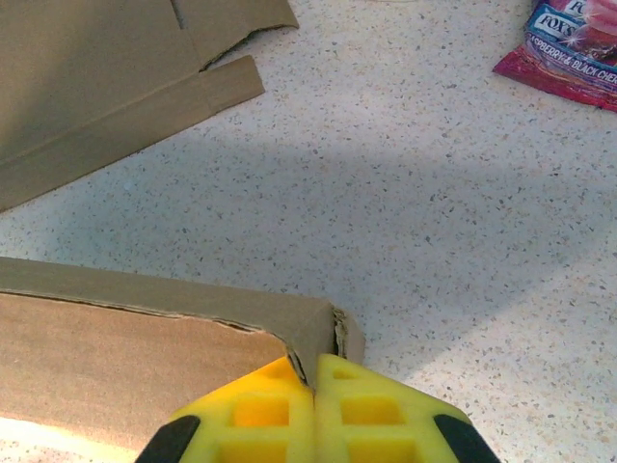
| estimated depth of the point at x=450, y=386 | 24.2 cm |
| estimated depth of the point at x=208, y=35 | 34.0 cm |
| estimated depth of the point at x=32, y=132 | 35.5 cm |
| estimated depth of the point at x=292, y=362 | 7.6 cm |
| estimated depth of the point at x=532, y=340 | 24.1 cm |
